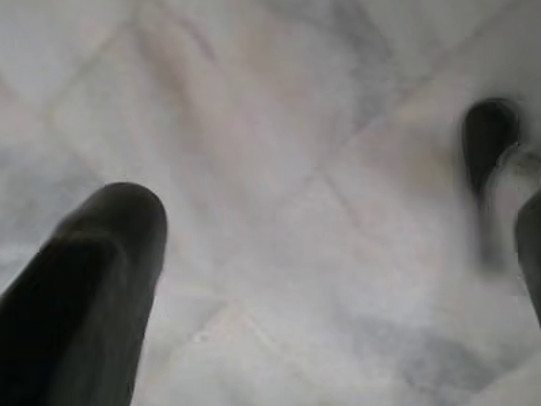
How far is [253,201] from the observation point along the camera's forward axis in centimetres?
65.3

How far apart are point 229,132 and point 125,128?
127 millimetres

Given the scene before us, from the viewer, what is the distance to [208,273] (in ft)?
2.227

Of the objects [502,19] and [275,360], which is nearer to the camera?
[502,19]

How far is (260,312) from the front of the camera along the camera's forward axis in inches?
26.56

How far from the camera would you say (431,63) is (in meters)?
0.584

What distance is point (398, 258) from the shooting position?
63.1 cm

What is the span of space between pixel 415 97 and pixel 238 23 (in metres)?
0.214

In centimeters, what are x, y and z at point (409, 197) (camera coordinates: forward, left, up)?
(61.6, -15.7, 0.7)

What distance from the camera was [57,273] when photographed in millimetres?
71

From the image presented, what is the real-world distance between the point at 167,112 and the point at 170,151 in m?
0.046

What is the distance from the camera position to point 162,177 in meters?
0.669

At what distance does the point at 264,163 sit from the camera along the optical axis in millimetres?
642

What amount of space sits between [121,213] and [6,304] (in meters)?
0.024

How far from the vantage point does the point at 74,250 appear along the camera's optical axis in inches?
2.96

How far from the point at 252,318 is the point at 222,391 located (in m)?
0.106

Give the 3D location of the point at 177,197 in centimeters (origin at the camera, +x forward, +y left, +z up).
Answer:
(67.0, 11.1, 0.7)

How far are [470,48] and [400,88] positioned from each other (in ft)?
0.281

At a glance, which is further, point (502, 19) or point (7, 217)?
point (7, 217)

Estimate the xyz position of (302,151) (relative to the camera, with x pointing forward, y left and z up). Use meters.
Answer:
(0.630, -0.037, 0.060)
